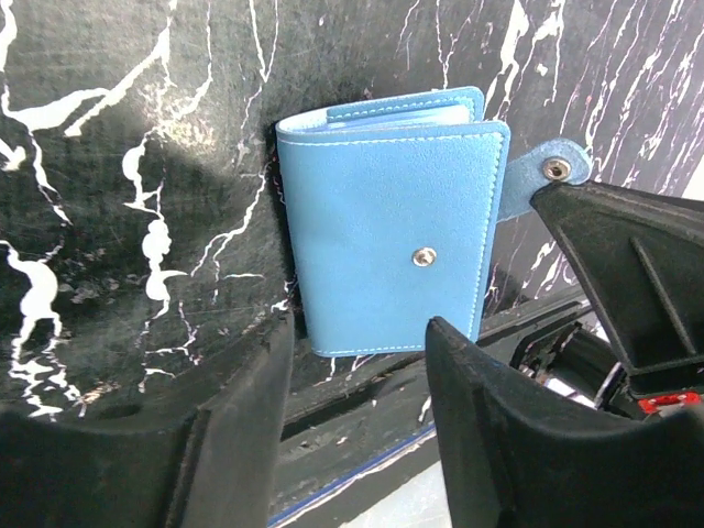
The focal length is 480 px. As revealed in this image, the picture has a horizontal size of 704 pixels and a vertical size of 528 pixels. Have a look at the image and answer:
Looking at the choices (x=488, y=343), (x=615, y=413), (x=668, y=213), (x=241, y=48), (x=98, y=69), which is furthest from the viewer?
(x=615, y=413)

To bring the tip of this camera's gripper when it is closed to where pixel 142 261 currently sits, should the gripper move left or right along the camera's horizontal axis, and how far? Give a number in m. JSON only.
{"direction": "left", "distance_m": 0.067}

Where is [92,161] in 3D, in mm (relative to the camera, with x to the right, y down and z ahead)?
(-68, -27, 127)

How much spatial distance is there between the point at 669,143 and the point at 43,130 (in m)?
0.540

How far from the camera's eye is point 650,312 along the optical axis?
6.86 inches

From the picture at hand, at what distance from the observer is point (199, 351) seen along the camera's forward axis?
0.181 m

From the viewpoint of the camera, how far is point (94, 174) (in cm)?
12.8

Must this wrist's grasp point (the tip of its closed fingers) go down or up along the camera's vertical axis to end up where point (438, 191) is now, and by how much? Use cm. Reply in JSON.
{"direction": "up", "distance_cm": 4.4}

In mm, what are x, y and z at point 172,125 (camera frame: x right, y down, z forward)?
(-51, -39, 136)

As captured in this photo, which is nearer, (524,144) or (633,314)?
(633,314)

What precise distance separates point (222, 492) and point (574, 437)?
0.059 m

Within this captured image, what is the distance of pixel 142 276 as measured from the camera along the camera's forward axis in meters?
0.152

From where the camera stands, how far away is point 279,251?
18.5cm

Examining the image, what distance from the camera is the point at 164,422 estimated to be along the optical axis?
0.067 meters

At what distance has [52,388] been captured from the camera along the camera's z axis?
0.148 meters

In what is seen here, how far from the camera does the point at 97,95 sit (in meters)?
0.120

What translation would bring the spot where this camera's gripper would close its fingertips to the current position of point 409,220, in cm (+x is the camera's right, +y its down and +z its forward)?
(1.9, -3.5, 2.3)

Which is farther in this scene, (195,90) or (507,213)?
(507,213)

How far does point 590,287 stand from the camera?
0.178m

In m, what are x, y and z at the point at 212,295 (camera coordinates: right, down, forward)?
(-0.050, 0.011, 0.173)

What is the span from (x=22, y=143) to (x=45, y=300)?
0.146 feet

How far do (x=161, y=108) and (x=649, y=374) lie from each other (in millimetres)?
194

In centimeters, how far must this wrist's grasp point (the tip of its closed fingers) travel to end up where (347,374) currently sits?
11.8

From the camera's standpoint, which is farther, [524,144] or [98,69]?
[524,144]

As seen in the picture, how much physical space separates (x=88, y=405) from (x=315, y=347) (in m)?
0.089

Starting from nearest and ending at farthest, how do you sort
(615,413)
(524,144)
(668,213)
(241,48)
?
(241,48)
(668,213)
(524,144)
(615,413)

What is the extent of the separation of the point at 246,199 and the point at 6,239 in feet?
0.226
